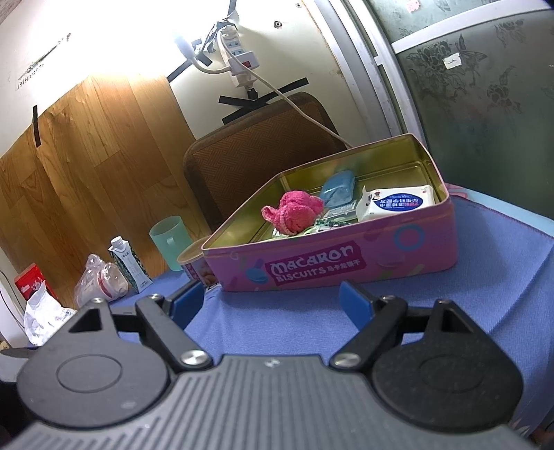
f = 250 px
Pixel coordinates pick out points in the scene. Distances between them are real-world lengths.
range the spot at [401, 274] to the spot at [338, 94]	52.1 centimetres
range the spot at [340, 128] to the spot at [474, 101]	36.6 centimetres
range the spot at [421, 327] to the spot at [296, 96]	56.6 centimetres
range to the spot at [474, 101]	26.8 centimetres
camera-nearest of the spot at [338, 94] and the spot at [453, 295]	the spot at [453, 295]
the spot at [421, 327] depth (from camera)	8.7 centimetres
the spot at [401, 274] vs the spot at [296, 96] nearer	the spot at [401, 274]
